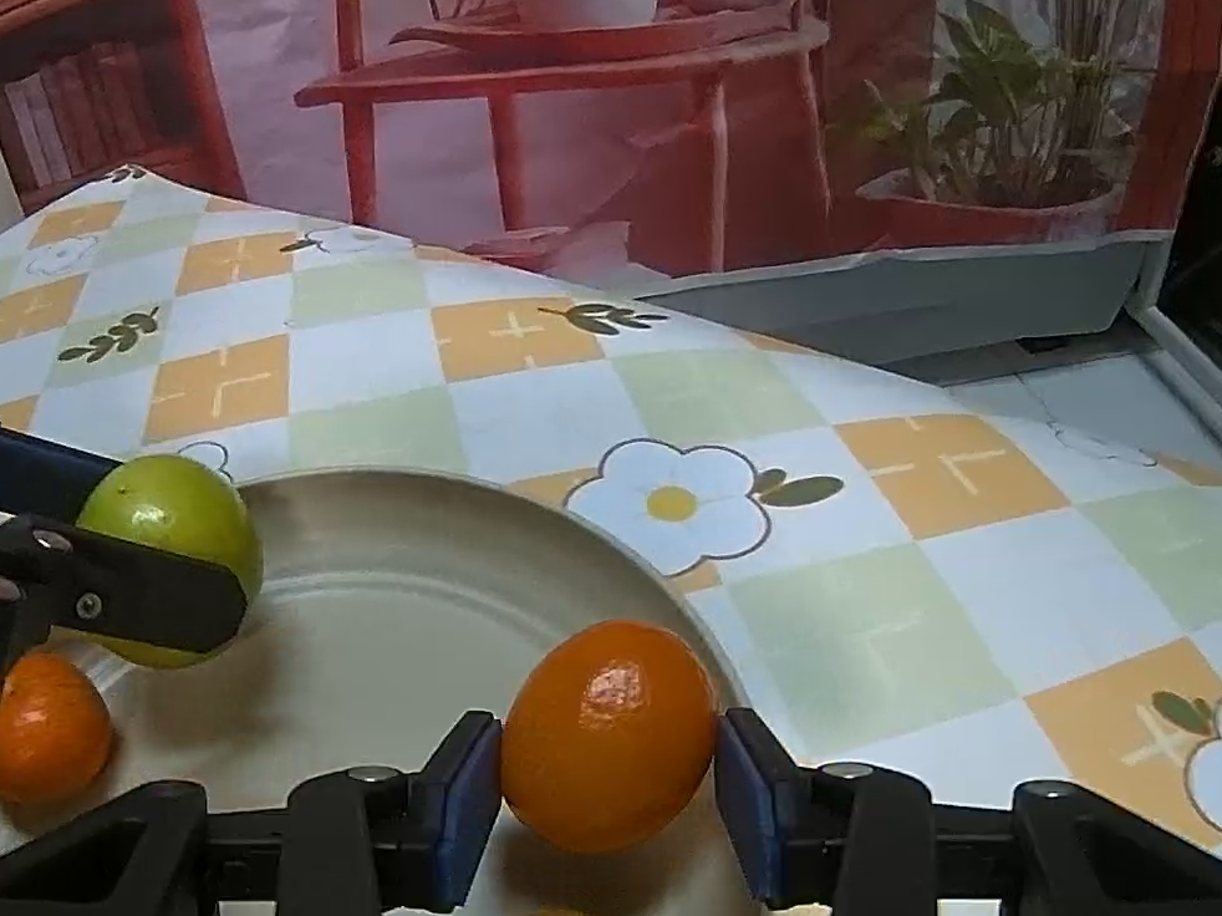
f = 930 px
To pass between the orange at pixel (x=610, y=734) and the checked worktop at pixel (x=921, y=554) without going around either, which side of the orange at pixel (x=610, y=734) should the fingers skim past, left or right?
Right.

After rotating this photo by 180 degrees, is the orange at pixel (x=610, y=734) to the left or right of the checked worktop at pixel (x=921, y=554)?
Right.

Moving the orange at pixel (x=610, y=734) and the checked worktop at pixel (x=921, y=554) only sideways so that one eclipses the other as seen from the camera, which does the eclipsing, the orange at pixel (x=610, y=734) or the checked worktop at pixel (x=921, y=554)?
The orange.

Scanning upward from the bottom edge of the image, which of the orange at pixel (x=610, y=734) or the checked worktop at pixel (x=921, y=554) do you hit last?
The checked worktop.

